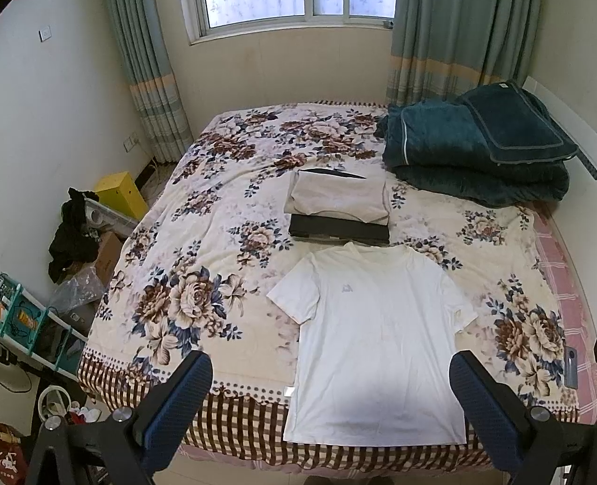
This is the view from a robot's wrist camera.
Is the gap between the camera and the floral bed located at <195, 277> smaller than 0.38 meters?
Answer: nope
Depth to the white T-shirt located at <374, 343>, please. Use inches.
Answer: I'd estimate 27.4 inches.
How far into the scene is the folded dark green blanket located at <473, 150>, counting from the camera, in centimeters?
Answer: Roughly 85.2 centimeters from the viewpoint.
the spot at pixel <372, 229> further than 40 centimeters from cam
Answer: yep
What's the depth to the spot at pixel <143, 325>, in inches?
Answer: I'd estimate 30.5 inches.
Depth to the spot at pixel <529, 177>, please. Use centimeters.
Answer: About 78.4 centimeters from the camera.
